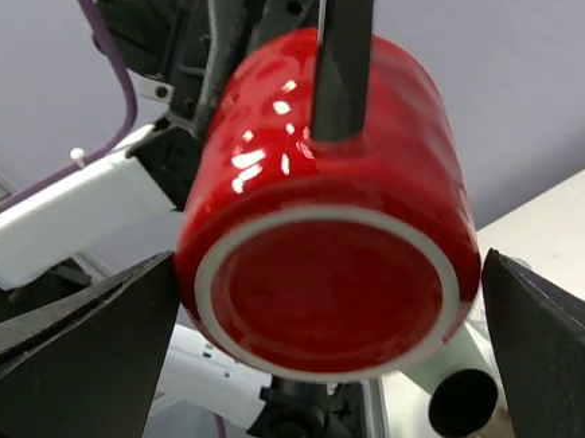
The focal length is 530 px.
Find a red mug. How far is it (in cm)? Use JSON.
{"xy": [330, 261], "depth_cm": 13.4}
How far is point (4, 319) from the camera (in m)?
0.428
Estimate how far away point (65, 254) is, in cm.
41.3
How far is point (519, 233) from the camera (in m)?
0.702
